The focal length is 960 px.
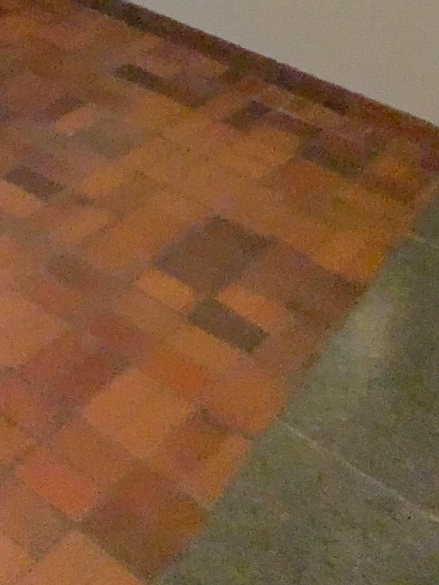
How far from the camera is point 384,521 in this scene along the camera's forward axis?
184cm

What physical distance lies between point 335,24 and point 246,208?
2.60ft

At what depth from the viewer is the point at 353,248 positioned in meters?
2.66

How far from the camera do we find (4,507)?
6.51ft

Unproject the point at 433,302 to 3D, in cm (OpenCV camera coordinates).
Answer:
(51, 2, 231)

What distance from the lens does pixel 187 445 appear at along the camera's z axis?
214 centimetres

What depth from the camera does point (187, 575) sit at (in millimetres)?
1732

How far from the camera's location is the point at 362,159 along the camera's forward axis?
2989 millimetres

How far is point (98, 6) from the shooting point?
3.68m

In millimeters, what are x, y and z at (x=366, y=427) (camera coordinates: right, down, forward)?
(298, 271, 2004)

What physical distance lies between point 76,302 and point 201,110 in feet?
3.29

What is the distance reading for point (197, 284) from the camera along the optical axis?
8.27ft

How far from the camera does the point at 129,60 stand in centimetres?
338

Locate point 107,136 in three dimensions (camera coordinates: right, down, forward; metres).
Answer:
(-0.36, -0.49, 3.01)
